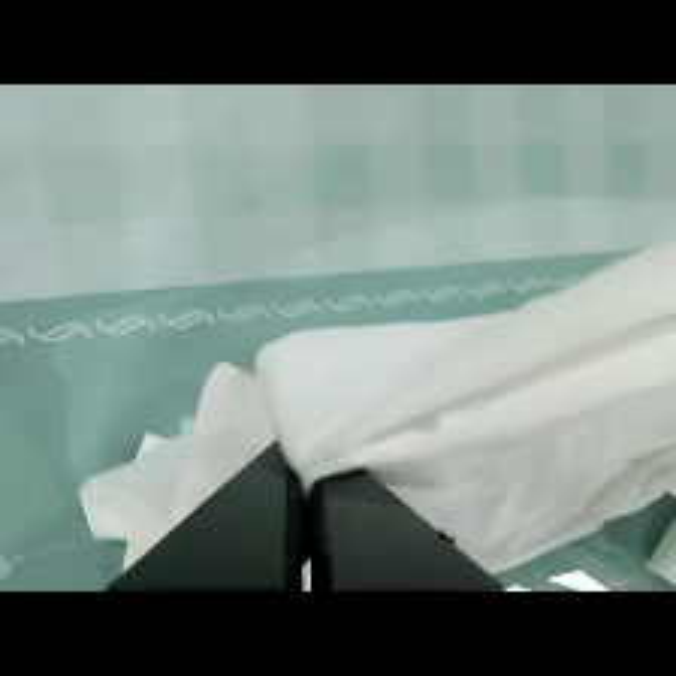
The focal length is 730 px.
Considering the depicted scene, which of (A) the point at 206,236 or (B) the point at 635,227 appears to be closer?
(A) the point at 206,236

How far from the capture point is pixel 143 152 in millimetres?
413

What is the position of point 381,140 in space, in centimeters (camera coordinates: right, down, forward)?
(4.3, -13.6, 46.9)

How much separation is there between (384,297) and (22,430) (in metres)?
0.232

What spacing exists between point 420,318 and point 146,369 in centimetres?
18.3

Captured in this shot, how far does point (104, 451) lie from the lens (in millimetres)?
403

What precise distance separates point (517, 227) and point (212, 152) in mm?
221

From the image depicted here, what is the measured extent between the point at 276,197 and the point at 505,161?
6.80 inches

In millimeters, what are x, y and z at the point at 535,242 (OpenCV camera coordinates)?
(157, -76, 517)

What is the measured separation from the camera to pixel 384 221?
18.55 inches

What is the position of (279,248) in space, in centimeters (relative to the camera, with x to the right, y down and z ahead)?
(-2.2, -6.2, 44.4)

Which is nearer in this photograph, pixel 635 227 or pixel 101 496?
pixel 101 496

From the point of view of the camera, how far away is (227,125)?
0.431m

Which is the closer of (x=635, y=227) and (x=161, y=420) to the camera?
(x=161, y=420)

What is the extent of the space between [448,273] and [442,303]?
0.021 m

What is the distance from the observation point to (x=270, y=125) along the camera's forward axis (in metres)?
0.440

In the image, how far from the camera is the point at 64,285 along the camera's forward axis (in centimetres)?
39.6

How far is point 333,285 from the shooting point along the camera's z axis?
459 mm

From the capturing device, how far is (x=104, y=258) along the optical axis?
404 millimetres

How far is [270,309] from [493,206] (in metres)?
0.179

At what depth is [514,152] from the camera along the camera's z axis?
0.508m
